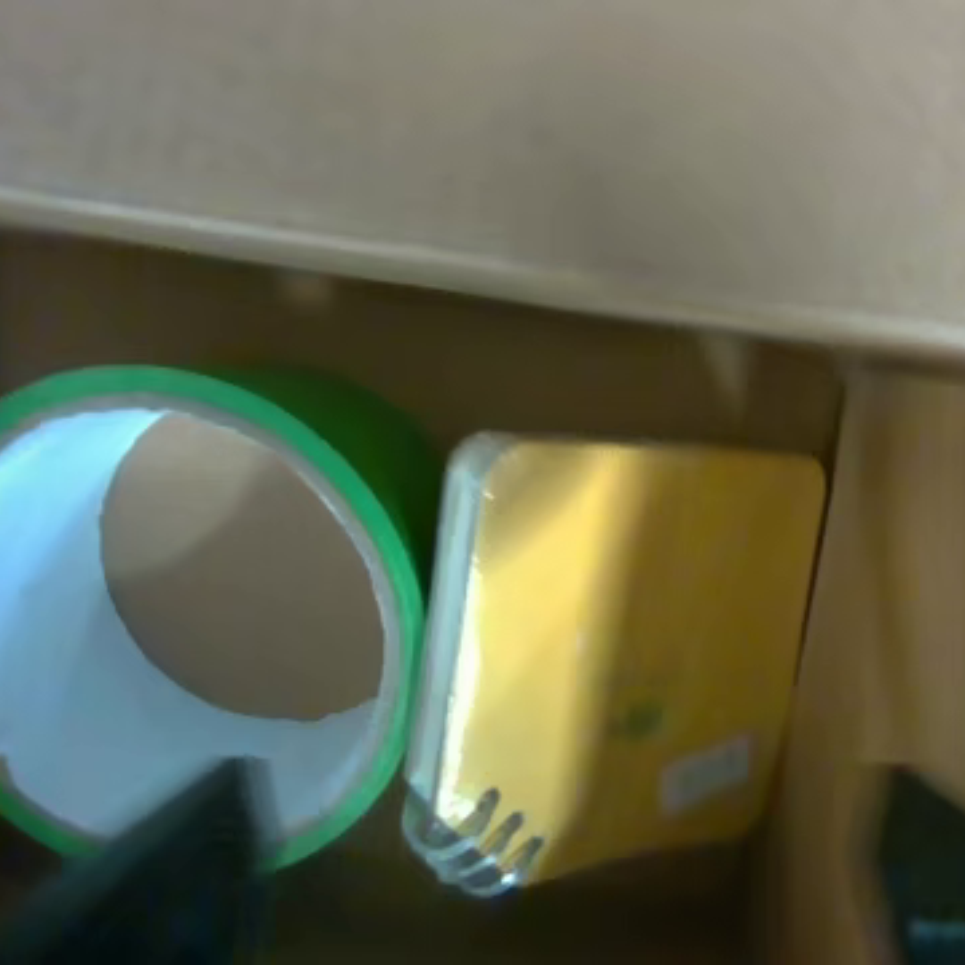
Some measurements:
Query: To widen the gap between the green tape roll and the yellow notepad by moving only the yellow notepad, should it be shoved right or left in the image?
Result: right
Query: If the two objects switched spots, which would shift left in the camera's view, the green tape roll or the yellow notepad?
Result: the yellow notepad
